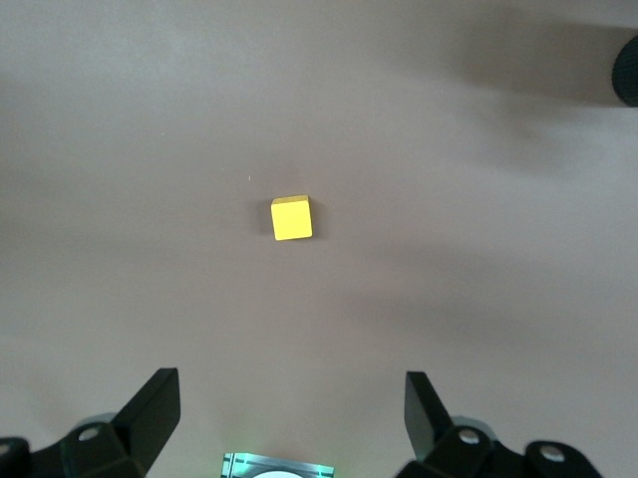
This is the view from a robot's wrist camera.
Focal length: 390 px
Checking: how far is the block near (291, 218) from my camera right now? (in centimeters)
50.7 centimeters
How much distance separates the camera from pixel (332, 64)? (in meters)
0.504 meters
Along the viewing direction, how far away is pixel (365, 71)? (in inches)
19.9 inches
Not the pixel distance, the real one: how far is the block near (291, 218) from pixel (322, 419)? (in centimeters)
36.7 centimeters
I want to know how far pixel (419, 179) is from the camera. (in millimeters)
545 millimeters
